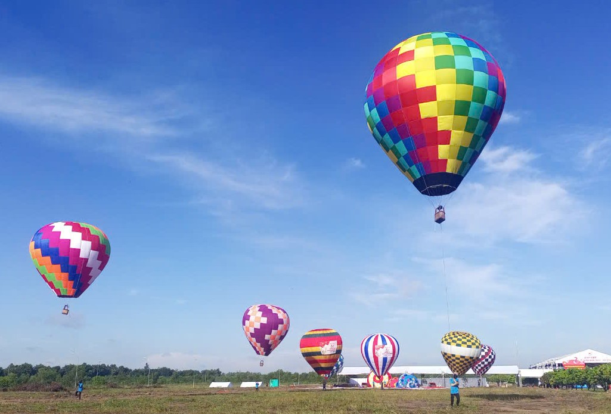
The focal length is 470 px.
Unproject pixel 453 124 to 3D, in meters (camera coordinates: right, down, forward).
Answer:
(8.63, -4.82, 27.53)

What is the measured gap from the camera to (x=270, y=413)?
2264cm

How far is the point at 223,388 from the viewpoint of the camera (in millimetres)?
65500

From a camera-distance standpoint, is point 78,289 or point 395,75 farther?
point 78,289

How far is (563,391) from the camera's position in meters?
56.1

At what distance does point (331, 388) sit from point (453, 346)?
22344 mm

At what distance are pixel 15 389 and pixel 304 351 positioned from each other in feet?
110

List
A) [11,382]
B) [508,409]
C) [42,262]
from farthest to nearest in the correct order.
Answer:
1. [11,382]
2. [42,262]
3. [508,409]

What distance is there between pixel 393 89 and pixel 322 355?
3858 centimetres

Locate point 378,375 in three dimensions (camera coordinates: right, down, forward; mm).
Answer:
(9897, 22918, 64188)

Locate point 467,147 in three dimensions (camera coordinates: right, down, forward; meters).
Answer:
(9.71, -3.60, 28.34)

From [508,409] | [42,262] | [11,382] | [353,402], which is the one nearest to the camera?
[508,409]

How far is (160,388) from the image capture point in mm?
64750

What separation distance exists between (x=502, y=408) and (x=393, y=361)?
3911 centimetres

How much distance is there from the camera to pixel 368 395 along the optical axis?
134ft

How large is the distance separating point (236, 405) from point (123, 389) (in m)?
38.3

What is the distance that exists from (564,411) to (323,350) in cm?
3625

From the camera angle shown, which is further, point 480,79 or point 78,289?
point 78,289

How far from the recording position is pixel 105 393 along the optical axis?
152 ft

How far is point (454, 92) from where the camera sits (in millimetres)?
27250

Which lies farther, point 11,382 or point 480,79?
point 11,382

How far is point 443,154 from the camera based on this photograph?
2800 cm

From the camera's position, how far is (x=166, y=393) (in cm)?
4650
